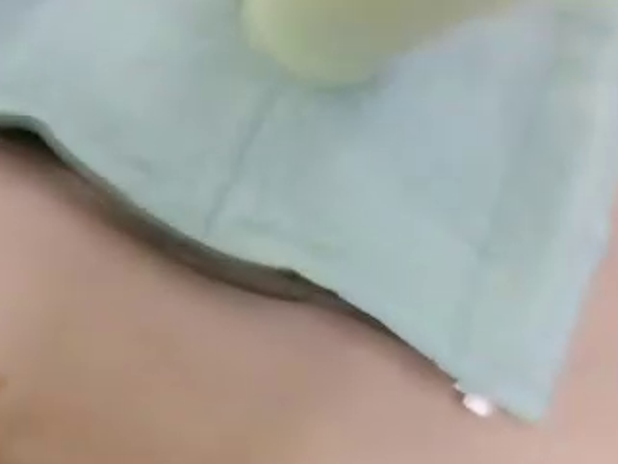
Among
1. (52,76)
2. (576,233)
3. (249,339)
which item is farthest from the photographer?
(576,233)

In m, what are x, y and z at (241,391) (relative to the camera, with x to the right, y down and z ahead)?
(-0.028, 0.068, 0.293)

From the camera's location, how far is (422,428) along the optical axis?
31.8 cm

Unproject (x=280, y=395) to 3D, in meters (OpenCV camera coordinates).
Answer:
(-0.012, 0.071, 0.298)

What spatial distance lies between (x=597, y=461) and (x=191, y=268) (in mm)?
244

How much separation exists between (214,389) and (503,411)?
0.145 metres

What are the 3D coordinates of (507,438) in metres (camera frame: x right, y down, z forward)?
(0.102, 0.100, 0.332)

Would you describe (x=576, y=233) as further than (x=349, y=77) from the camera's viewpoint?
Yes

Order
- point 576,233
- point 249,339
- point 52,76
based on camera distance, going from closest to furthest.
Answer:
point 52,76 < point 249,339 < point 576,233

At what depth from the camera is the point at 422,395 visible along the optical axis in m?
0.319

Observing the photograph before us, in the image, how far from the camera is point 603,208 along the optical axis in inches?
13.77

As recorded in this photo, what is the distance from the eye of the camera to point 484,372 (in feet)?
0.979

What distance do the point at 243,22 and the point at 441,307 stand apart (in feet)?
0.489

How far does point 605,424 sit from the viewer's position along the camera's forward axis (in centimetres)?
35.2

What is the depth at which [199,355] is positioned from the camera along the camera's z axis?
0.947ft

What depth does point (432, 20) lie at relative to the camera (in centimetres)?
20.0

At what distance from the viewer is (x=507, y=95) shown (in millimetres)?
329

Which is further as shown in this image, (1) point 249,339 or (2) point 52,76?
(1) point 249,339

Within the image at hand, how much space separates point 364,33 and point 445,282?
4.95 inches

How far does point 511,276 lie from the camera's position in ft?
1.022

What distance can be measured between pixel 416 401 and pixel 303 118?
139 millimetres

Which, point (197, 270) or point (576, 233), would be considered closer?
point (197, 270)

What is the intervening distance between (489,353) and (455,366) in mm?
19
